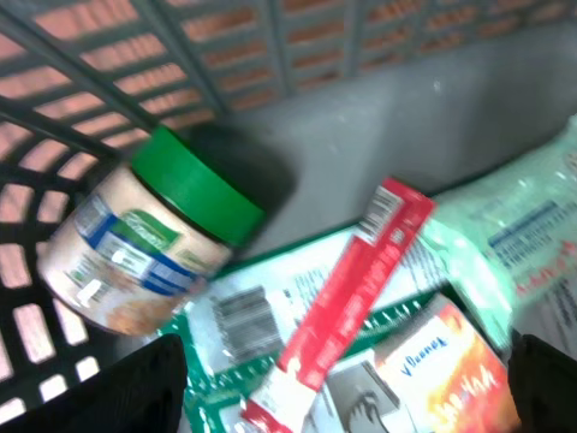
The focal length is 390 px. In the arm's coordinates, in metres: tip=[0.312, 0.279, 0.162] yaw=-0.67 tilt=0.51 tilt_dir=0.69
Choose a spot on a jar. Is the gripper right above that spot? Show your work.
Jar: pixel (147, 239)
Going straight down, the gripper lands at: (317, 285)
Offset right in the image ≈ -0.073 m
Offset up in the image ≈ 0.026 m
Image right, in the arm's axes = (cos(yaw), sin(yaw)) = (cos(-0.67), sin(-0.67)) = (0.784, -0.621)
Image up, in the arm's axes = (-sin(yaw), cos(yaw)) = (0.621, 0.784)
Move = offset right × image right + offset up × image up = -0.073 × (0.784, -0.621) + 0.026 × (0.621, 0.784) = (-0.041, 0.066) m
New position = tip + move = (0.312, 0.279) + (-0.041, 0.066) = (0.271, 0.345) m
Distance to move = √((-0.041)² + 0.066²) = 0.078 m
Lined up (within 0.02 m)? 0.078 ≥ 0.02, so no
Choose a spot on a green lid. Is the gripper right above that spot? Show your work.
Green lid: pixel (168, 167)
Going straight down, the gripper lands at: (317, 285)
Offset right in the image ≈ -0.065 m
Offset up in the image ≈ 0.057 m
Image right, in the arm's axes = (cos(yaw), sin(yaw)) = (cos(-0.67), sin(-0.67)) = (0.784, -0.621)
Image up, in the arm's axes = (-sin(yaw), cos(yaw)) = (0.621, 0.784)
Move = offset right × image right + offset up × image up = -0.065 × (0.784, -0.621) + 0.057 × (0.621, 0.784) = (-0.016, 0.085) m
New position = tip + move = (0.312, 0.279) + (-0.016, 0.085) = (0.296, 0.364) m
Distance to move = √((-0.016)² + 0.085²) = 0.086 m
Lined up (within 0.02 m)? 0.086 ≥ 0.02, so no
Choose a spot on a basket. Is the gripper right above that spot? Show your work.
Basket: pixel (85, 70)
Going straight down, the gripper lands at: (317, 285)
Offset right in the image ≈ -0.089 m
Offset up in the image ≈ 0.088 m
Image right, in the arm's axes = (cos(yaw), sin(yaw)) = (cos(-0.67), sin(-0.67)) = (0.784, -0.621)
Image up, in the arm's axes = (-sin(yaw), cos(yaw)) = (0.621, 0.784)
Move = offset right × image right + offset up × image up = -0.089 × (0.784, -0.621) + 0.088 × (0.621, 0.784) = (-0.015, 0.124) m
New position = tip + move = (0.312, 0.279) + (-0.015, 0.124) = (0.297, 0.403) m
Distance to move = √((-0.015)² + 0.124²) = 0.125 m
Lined up (within 0.02 m)? 0.125 ≥ 0.02, so no
